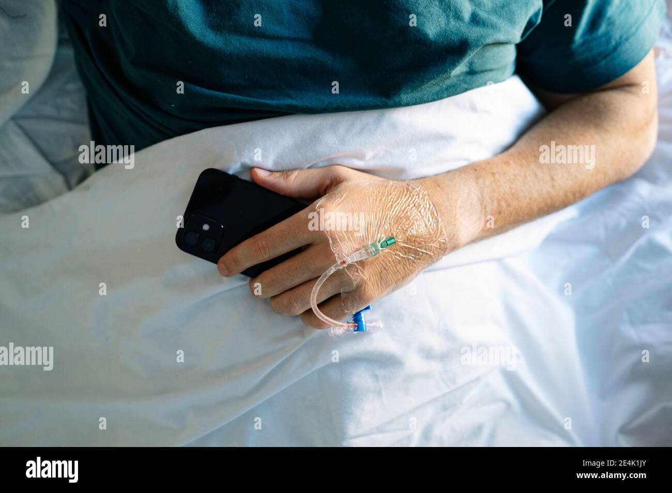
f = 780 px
From this vantage point, how far off is the iv tube located at [341, 264] (mm)? A rough figure will do.
608 millimeters
Roughly how far is the phone camera module located at [203, 233] from the iv tube located at [341, 264] in the actual scene (mm)? A rough figure will do.
113 millimeters
I'd like to know the width of the black smartphone located at [231, 216]. I need it in mm. A rough figure will do.
83 millimeters
At what distance from the camera does the black smartphone located at [231, 216] appear (mm)? A rough figure will do.
623 millimeters
Before I do anything, I need to know how wide the phone camera module located at [203, 233] is. I need it in mm. A rough figure will do.
31 millimeters
Estimate how far from the lens the phone camera module located at [203, 233] is. I need it in mm. A rough figure will do.
619 millimeters
